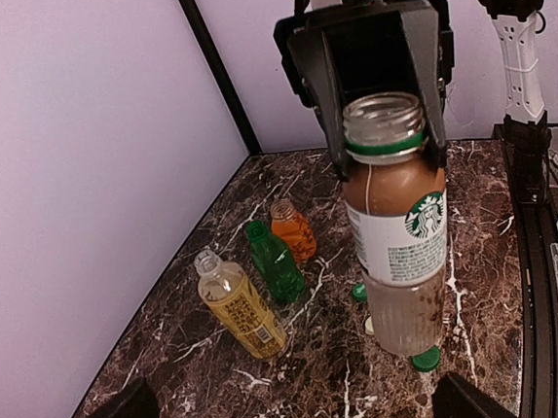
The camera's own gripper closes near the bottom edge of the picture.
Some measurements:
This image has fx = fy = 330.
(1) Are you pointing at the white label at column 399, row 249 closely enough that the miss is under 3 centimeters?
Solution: no
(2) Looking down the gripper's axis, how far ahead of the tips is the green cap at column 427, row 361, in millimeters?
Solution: roughly 215 millimeters
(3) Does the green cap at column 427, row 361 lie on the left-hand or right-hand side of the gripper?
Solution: right
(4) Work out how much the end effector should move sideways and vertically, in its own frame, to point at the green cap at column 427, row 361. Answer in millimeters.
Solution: right by 177 millimeters; down by 236 millimeters
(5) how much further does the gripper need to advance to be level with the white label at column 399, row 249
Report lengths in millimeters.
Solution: roughly 83 millimeters
